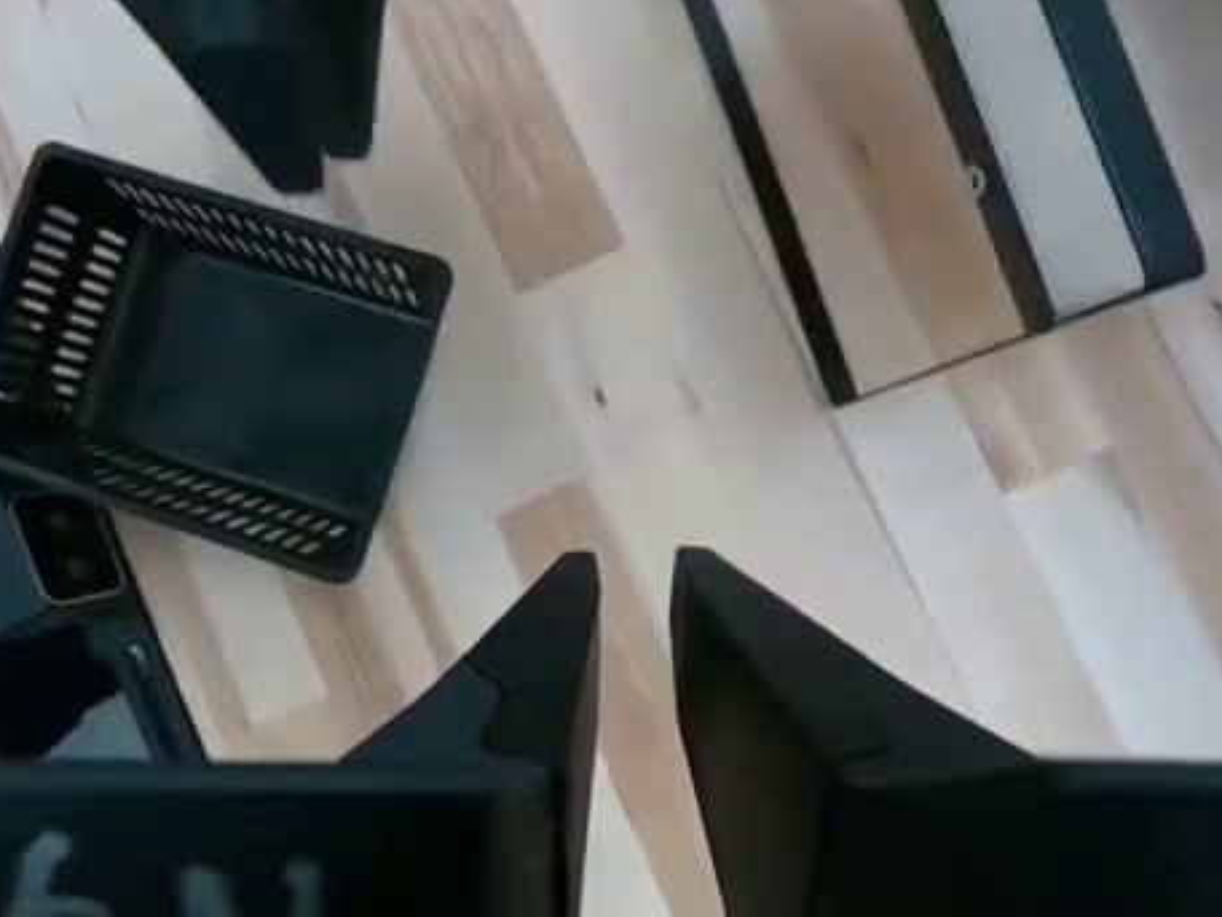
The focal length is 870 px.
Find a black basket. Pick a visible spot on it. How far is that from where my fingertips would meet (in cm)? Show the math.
Where the fingertips would meet: at (630, 585), depth ≈ 10.9 cm
Black basket: at (207, 336), depth ≈ 35.6 cm
Forward = object depth − fingertip depth = 35.6 − 10.9 = 24.7 cm
Right of the fingertips ≈ -15.1 cm
Down from the fingertips ≈ -6.1 cm
Distance = √(forward² + right² + down²) = √(24.7² + (-15.1)² + (-6.1)²) = 29.6 cm
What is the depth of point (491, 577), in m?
0.343
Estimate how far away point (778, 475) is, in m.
0.336
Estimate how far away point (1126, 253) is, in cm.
16.1
